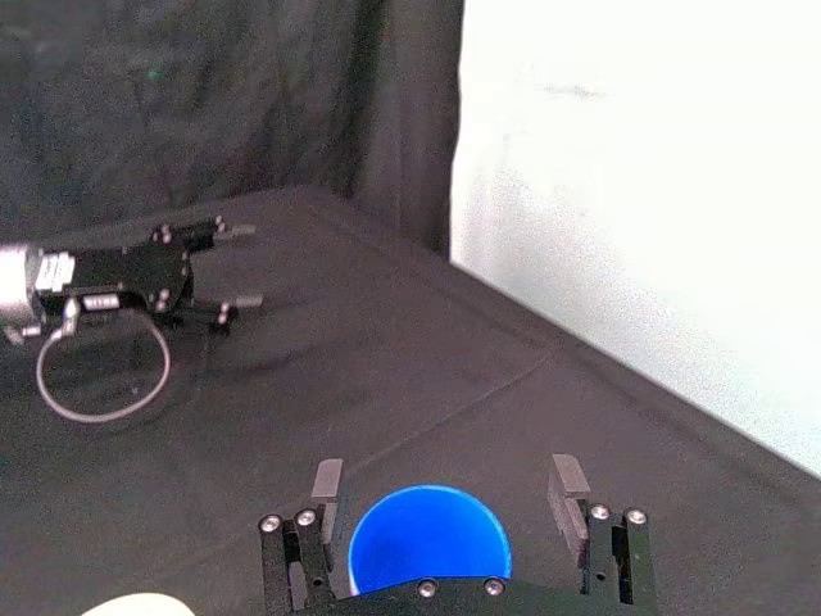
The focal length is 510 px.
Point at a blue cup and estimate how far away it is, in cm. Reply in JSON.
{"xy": [426, 531], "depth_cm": 24.2}
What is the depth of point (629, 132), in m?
0.653
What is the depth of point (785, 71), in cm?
49.6
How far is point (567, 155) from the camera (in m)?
0.747
